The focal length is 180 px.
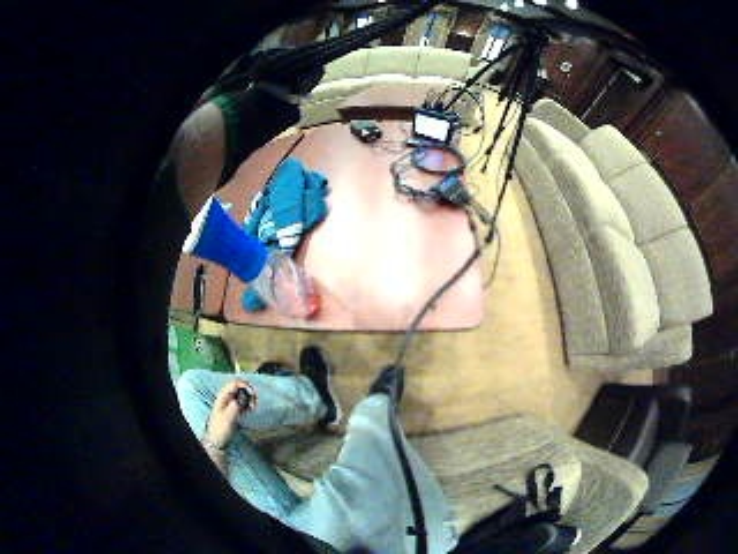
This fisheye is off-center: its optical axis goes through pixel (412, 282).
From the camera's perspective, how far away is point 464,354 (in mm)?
829

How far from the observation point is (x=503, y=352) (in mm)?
830

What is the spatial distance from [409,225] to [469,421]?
3.221 feet

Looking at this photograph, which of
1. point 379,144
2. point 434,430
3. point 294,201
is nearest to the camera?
point 294,201

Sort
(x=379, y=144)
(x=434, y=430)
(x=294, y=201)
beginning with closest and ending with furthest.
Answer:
(x=294, y=201) < (x=379, y=144) < (x=434, y=430)

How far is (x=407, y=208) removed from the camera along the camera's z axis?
1.185 feet

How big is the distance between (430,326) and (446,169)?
0.402m

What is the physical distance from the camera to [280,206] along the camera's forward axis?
0.979 feet

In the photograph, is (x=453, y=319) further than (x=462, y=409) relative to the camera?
No

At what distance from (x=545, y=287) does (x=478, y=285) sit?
2.965 ft

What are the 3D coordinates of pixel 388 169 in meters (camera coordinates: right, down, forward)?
(-0.062, -0.291, 0.394)

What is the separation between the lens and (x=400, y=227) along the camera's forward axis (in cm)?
34.8

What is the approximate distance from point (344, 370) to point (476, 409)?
0.724 meters

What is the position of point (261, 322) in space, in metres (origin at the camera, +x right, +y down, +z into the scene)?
(-0.332, 0.085, 0.299)

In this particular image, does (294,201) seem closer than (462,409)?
Yes

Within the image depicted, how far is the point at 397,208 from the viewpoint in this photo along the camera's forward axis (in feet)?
1.183

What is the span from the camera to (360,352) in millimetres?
848

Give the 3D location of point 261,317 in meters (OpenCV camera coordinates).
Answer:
(-0.333, 0.075, 0.301)

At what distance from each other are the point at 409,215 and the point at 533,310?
0.933 metres

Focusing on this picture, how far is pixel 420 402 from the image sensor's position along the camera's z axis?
2.527 ft

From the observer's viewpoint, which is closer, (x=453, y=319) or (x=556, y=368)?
(x=453, y=319)

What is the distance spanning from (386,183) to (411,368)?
0.794m

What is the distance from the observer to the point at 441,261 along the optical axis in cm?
33.4
